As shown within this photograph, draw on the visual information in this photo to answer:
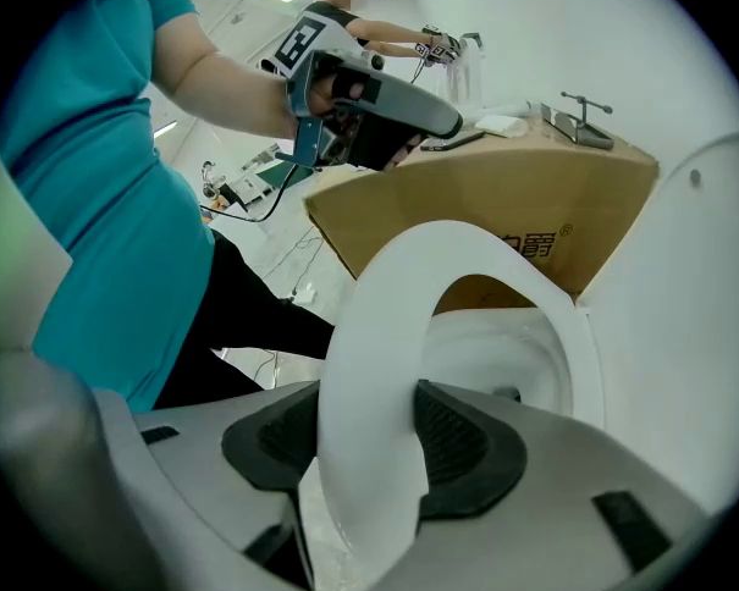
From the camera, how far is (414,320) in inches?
4.22

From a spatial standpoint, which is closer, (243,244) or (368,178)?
(368,178)

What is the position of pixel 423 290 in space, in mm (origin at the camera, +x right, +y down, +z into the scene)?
(33, -3, 110)

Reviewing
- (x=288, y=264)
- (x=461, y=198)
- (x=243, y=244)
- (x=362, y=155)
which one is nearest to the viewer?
(x=362, y=155)

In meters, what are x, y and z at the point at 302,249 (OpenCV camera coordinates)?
(-0.612, -0.416, 1.593)

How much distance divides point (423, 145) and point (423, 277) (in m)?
0.36

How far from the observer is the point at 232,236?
6.505 ft

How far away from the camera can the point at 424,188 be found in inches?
12.10

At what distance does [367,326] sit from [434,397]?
0.05 m

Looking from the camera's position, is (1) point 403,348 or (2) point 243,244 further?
(2) point 243,244

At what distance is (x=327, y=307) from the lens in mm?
1097

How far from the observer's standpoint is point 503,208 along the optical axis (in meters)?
0.30

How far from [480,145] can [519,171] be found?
0.09 metres

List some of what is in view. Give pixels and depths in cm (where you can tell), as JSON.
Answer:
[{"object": "toilet seat", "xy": [381, 300], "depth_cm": 10.3}, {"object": "bowl", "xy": [498, 347]}]

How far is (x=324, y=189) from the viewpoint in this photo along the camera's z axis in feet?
1.13

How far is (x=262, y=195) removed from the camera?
11.865 feet

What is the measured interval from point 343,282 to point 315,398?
1.08 meters

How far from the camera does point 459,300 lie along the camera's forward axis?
0.57 m
